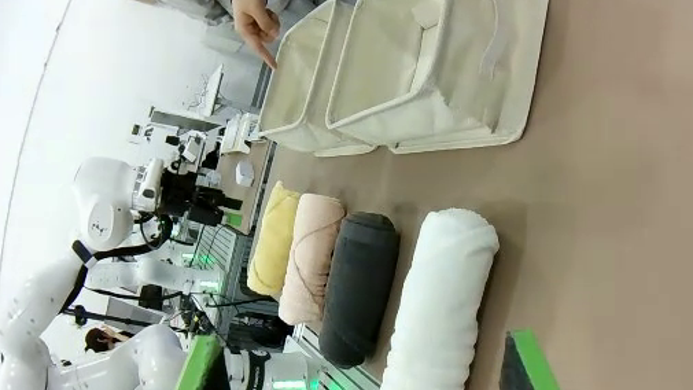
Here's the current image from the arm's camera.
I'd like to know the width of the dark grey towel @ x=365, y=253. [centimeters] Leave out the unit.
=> 7.9
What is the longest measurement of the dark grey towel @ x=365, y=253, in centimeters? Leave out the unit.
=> 20.9
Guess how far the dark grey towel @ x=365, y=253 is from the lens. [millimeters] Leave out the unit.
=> 632
